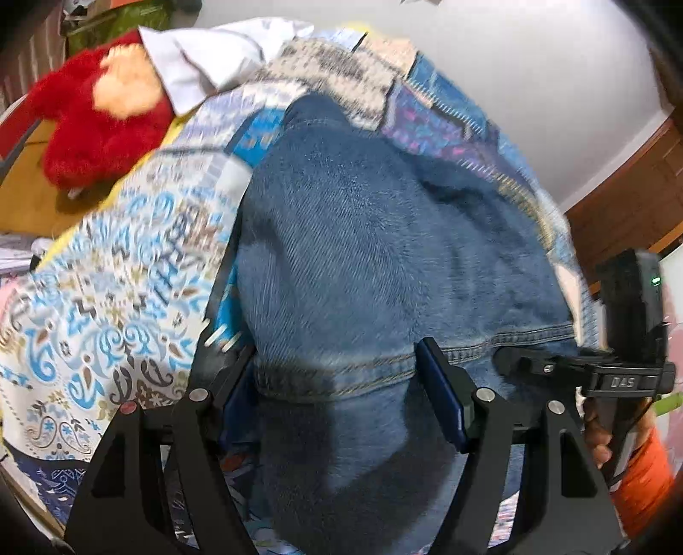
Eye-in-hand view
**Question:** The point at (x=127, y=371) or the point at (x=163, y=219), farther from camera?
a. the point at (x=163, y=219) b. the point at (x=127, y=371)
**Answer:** a

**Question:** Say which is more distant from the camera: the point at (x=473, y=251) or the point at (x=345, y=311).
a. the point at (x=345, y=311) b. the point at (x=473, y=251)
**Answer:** b

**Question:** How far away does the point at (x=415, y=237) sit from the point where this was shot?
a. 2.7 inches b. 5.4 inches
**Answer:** b

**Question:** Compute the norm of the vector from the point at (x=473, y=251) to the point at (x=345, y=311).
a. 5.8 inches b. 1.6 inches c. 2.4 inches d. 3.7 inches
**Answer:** d

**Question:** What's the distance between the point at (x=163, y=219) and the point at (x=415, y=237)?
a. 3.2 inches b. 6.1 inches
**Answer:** b

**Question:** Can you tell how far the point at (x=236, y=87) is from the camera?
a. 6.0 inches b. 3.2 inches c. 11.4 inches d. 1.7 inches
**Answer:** c

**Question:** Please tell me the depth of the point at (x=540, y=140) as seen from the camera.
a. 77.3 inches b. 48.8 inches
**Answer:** b

